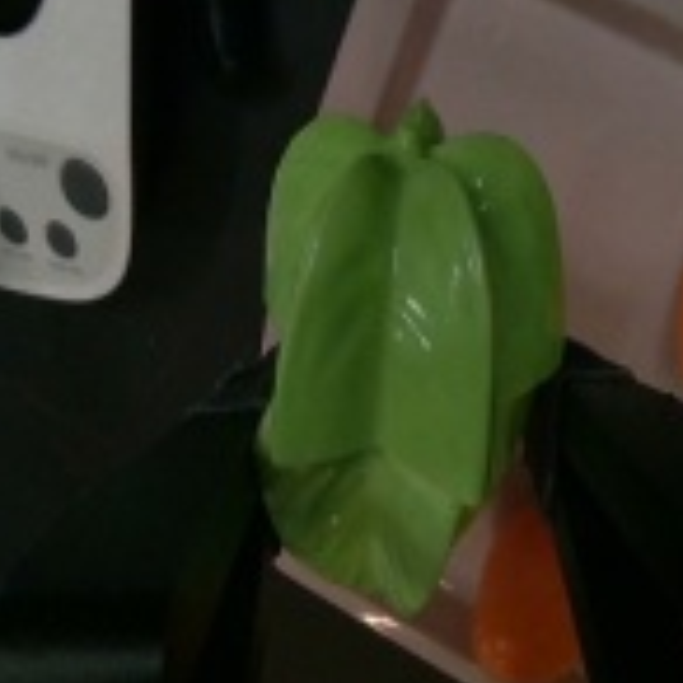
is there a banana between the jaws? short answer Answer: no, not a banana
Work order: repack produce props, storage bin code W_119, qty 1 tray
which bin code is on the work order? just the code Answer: W_119
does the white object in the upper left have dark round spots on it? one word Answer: Yes
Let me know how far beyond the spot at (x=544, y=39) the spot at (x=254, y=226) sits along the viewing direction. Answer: approx. 1.3 inches
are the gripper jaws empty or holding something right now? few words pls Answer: holding something
